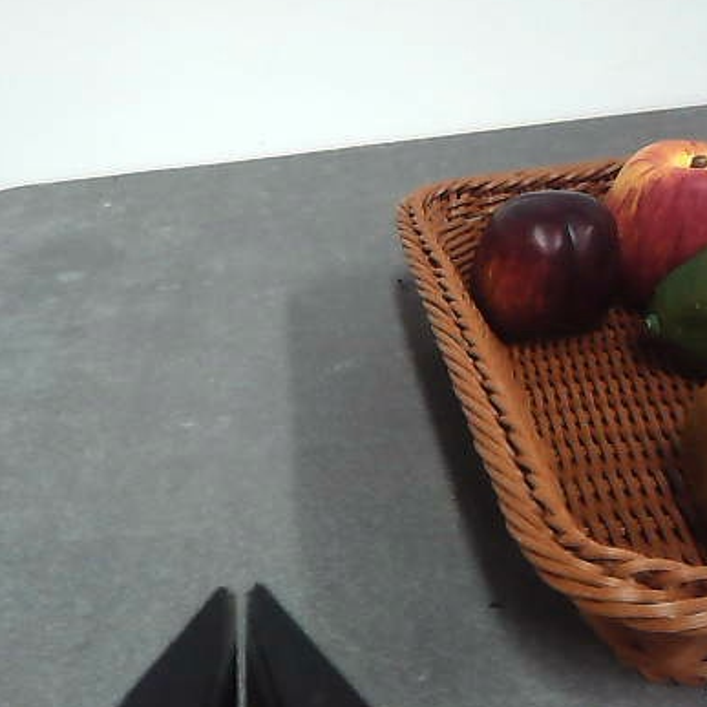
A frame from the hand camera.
The width of the dark purple fruit at (547, 262) is 6.0 cm.
